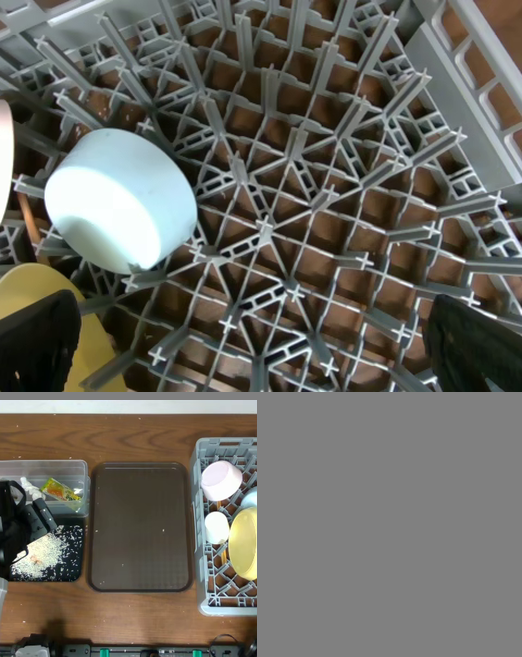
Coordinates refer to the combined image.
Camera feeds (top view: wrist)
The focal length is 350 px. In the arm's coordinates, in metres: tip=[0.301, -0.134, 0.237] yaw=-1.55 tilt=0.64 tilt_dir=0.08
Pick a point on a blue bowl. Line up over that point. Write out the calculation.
Blue bowl: at (123, 207)
Spot straight below the gripper: (261, 285)
Error right in the image ≈ -0.093 m
Error up in the image ≈ 0.055 m
Image right, in the arm's axes = (cos(yaw), sin(yaw)) = (cos(-1.55), sin(-1.55)) = (0.021, -1.000)
Image up, in the arm's axes = (-sin(yaw), cos(yaw)) = (1.000, 0.021)
Move = error right * image right + error up * image up = -0.093 * (0.021, -1.000) + 0.055 * (1.000, 0.021) = (0.053, 0.094) m
Goal = tip + move = (0.301, -0.134) + (0.053, 0.094) = (0.354, -0.040) m
Length of the move = sqrt(0.053^2 + 0.094^2) = 0.108 m
Lined up before moving (within 0.02 m)? 0.108 >= 0.02, so no
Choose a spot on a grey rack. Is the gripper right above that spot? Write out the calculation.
Grey rack: at (339, 164)
Spot straight below the gripper: (261, 285)
Error right in the image ≈ 0.074 m
Error up in the image ≈ 0.115 m
Image right, in the arm's axes = (cos(yaw), sin(yaw)) = (cos(-1.55), sin(-1.55)) = (0.021, -1.000)
Image up, in the arm's axes = (-sin(yaw), cos(yaw)) = (1.000, 0.021)
Move = error right * image right + error up * image up = 0.074 * (0.021, -1.000) + 0.115 * (1.000, 0.021) = (0.117, -0.072) m
Goal = tip + move = (0.301, -0.134) + (0.117, -0.072) = (0.418, -0.206) m
Length of the move = sqrt(0.117^2 + (-0.072)^2) = 0.137 m
Lined up (within 0.02 m)? 0.137 >= 0.02, so no
